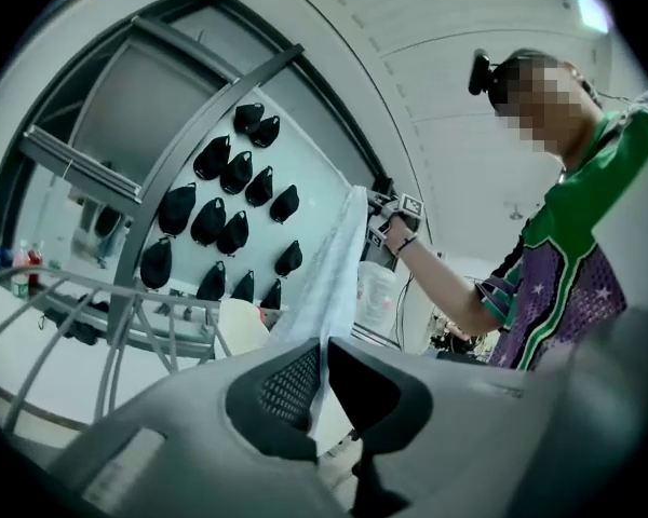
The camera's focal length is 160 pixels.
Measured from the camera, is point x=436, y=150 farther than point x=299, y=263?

Yes

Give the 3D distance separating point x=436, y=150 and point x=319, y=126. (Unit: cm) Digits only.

140

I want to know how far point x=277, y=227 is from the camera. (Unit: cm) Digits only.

106

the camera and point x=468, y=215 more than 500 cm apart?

No

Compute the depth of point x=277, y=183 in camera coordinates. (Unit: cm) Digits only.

99

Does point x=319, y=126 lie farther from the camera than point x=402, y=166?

No

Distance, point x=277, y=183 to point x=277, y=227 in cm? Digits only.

29

